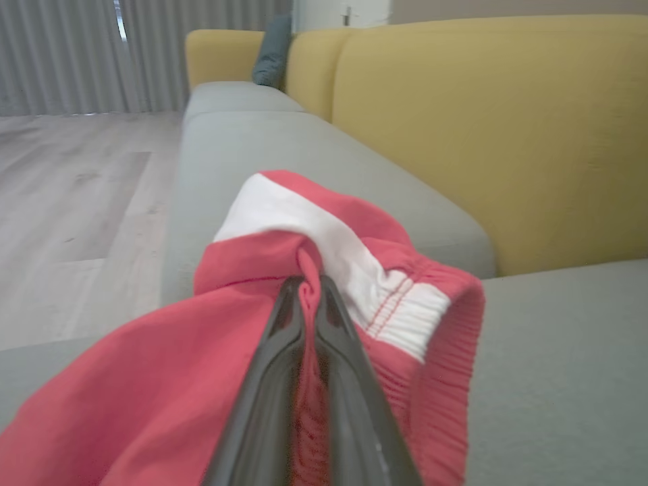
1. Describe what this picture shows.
A dark gripper holds a red garment with a white stripe in front of a sofa with grey seats and a yellow backrest, with a wood-look floor and grey curtains behind.
2. Find the difference in distance from the camera, the spot at pixel (635, 285) versus the garment seen at (145, 385). Measure in cm.
30.9
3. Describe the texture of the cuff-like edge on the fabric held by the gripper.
It has a ribbed texture with narrow parallel ridges.
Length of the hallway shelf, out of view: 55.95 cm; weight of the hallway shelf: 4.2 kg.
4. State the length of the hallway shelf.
55.95 cm
5. Let me know whether the spot at pixel (79, 103) is farther from the camera than 600 cm. Reply YES or NO.
NO
6. which one closer to camera, the spot at pixel (138, 294) or the spot at pixel (154, 327)?
spot at pixel (154, 327)
